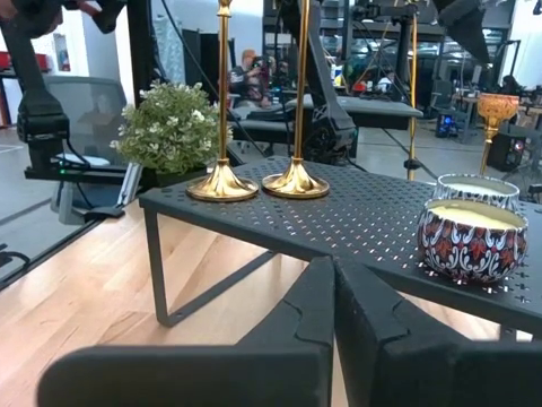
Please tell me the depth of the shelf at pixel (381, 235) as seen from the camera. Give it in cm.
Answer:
I'd say 26 cm.
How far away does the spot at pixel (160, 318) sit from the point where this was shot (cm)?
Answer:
I'd say 37 cm.
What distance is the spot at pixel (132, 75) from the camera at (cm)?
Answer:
Its depth is about 72 cm.
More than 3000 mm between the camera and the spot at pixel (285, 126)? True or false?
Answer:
False.
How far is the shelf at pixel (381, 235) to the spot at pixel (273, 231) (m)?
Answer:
Somewhere around 0.08 m.
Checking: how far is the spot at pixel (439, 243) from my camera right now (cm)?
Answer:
The spot at pixel (439, 243) sits about 20 cm away.
